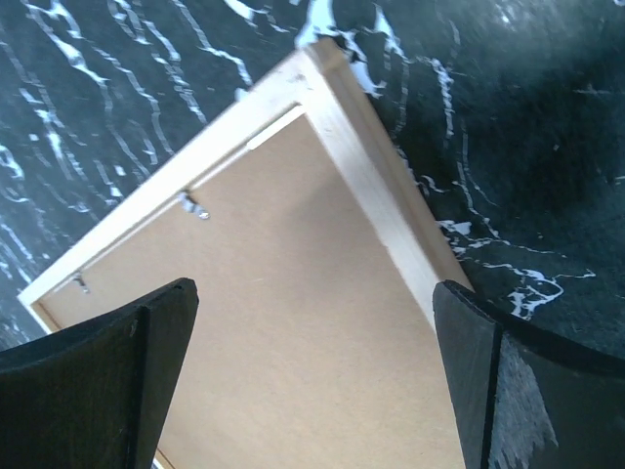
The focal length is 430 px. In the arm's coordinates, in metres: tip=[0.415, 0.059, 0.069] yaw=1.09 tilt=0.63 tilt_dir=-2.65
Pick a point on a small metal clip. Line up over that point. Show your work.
Small metal clip: pixel (191, 205)
Going straight down, the gripper lands at: (375, 227)
Offset right in the image ≈ -0.115 m
Offset up in the image ≈ -0.017 m, ignoring height (the point only appears above the landing spot because of the viewpoint)
Image right, in the arm's axes = (cos(yaw), sin(yaw)) = (cos(1.09), sin(1.09)) = (0.462, 0.887)
Image up, in the arm's axes = (-sin(yaw), cos(yaw)) = (-0.887, 0.462)
Move = offset right × image right + offset up × image up = -0.115 × (0.462, 0.887) + (-0.017) × (-0.887, 0.462) = (-0.038, -0.110) m
Target = tip + move = (0.415, 0.059) + (-0.038, -0.110) = (0.377, -0.051) m
Length of the move = √((-0.038)² + (-0.110)²) = 0.116 m
Lined up before moving (within 0.02 m)? 0.116 ≥ 0.02, so no
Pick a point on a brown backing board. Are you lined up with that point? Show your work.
Brown backing board: pixel (312, 388)
Going straight down, the gripper lands at: (375, 227)
Offset right in the image ≈ -0.040 m
Offset up in the image ≈ -0.135 m
Image right, in the arm's axes = (cos(yaw), sin(yaw)) = (cos(1.09), sin(1.09)) = (0.462, 0.887)
Image up, in the arm's axes = (-sin(yaw), cos(yaw)) = (-0.887, 0.462)
Move = offset right × image right + offset up × image up = -0.040 × (0.462, 0.887) + (-0.135) × (-0.887, 0.462) = (0.101, -0.098) m
Target = tip + move = (0.415, 0.059) + (0.101, -0.098) = (0.516, -0.039) m
Length of the move = √(0.101² + (-0.098)²) = 0.141 m
Lined up (within 0.02 m)? 0.141 ≥ 0.02, so no
